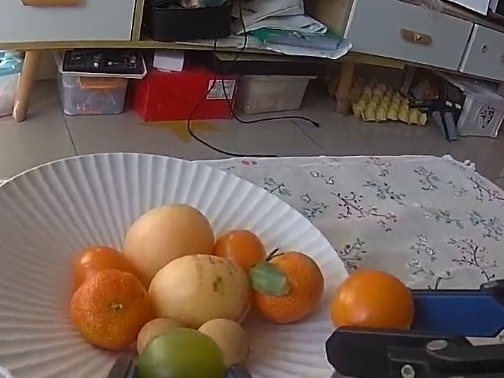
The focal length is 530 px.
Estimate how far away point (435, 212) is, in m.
0.43
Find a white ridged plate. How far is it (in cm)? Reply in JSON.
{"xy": [16, 245], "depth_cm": 27.9}
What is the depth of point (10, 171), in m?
0.98
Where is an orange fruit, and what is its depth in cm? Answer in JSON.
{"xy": [110, 309], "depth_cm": 24.0}
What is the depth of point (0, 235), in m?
0.28
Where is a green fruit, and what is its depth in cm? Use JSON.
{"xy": [181, 369], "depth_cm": 14.2}
